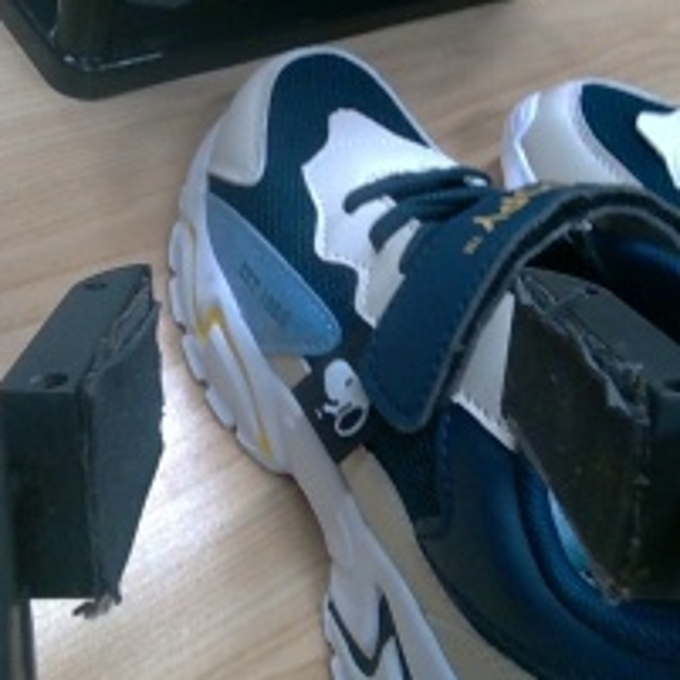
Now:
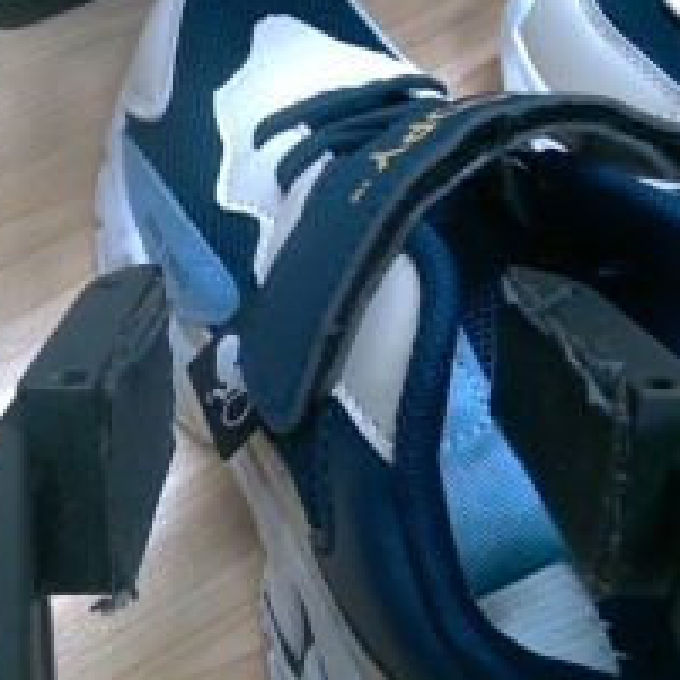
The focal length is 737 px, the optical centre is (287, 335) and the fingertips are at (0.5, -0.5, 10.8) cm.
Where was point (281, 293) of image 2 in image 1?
[404, 322]
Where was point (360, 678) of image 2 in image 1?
[446, 664]
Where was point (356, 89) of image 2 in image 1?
[420, 174]
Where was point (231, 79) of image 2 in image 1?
[315, 157]
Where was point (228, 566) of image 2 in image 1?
[293, 580]
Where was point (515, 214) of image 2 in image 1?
[595, 268]
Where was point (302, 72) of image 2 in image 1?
[374, 157]
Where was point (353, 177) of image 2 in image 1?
[461, 235]
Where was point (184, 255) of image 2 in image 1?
[285, 297]
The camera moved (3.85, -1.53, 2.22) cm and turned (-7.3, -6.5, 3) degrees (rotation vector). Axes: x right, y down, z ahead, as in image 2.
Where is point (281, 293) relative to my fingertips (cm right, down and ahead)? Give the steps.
In image 1: (404, 322)
Lens distortion: small
Corrected for the turn = (404, 322) rotated by (7.3, 6.5, -3) degrees = (490, 217)
Disparity in x = 490 - 281 = 209 px
Pixels from centre = 490 - 287 = 203 px
Depth = (focal length · move right - pixels from centre · move ahead) / disparity = (737 · 3.85 - 203 · 2.22) / 209 = (2837.45 - 450.66) / 209 = 2386.79 / 209 = 11.4 cm
Right of the camera = (x - centre x) · depth / focal length = (281 - 287) · 11.4 / 737 = -0.1 cm
Down from the camera = (y - centre y) · depth / focal length = (293 - 335) · 11.4 / 737 = -0.6 cm
Offset = (right, down, depth) - fingertips = (-0.1, -0.6, 11.4) - (0.5, -0.5, 10.8) = (-0.6, -0.1, 0.6) cm
Would the fingertips close on that exact spot? maybe
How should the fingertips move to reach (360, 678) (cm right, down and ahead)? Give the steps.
In image 1: (446, 664)
Lens distortion: small
Corrected for the turn = (446, 664) rotated by (7.3, 6.5, -3) degrees = (541, 555)
Disparity in x = 541 - 360 = 181 px
Pixels from centre = 541 - 287 = 254 px
Depth = (focal length · move right - pixels from centre · move ahead) / disparity = (737 · 3.85 - 254 · 2.22) / 181 = (2837.45 - 563.88) / 181 = 2273.57 / 181 = 12.6 cm
Right of the camera = (x - centre x) · depth / focal length = (360 - 287) · 12.6 / 737 = 1.2 cm
Down from the camera = (y - centre y) · depth / focal length = (678 - 335) · 12.6 / 737 = 5.9 cm
Offset = (right, down, depth) - fingertips = (1.2, 5.9, 12.6) - (0.5, -0.5, 10.8) = (0.7, 6.4, 1.8) cm
Would the fingertips close on that exact spot? no
